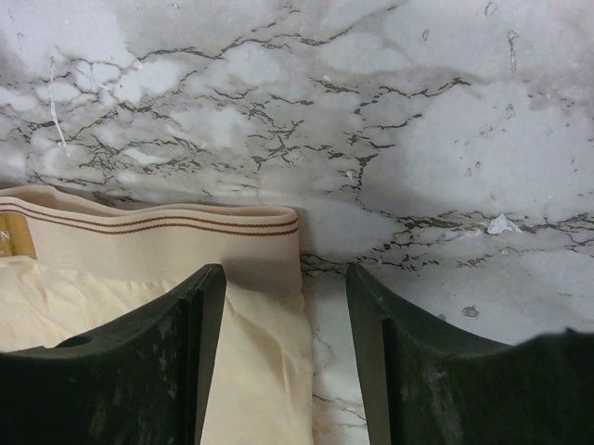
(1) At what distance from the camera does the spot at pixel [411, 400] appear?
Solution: approx. 6.4 cm
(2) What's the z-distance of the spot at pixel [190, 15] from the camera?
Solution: approx. 13.3 cm
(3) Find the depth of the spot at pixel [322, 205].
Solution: approx. 14.5 cm
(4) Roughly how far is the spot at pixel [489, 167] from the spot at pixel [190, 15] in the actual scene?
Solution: approx. 12.0 cm
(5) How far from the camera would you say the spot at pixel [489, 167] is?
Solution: approx. 12.3 cm
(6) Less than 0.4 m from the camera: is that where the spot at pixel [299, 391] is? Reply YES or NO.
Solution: YES
